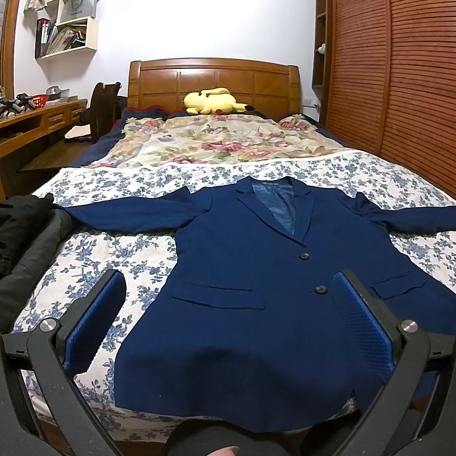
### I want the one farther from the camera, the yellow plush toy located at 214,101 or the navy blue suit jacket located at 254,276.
Farther: the yellow plush toy

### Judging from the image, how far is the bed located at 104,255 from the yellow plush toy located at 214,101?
My estimate is 59.8 inches.

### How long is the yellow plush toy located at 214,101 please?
15.5 inches or so.

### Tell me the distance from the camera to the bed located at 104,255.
It's about 16.7 inches away.

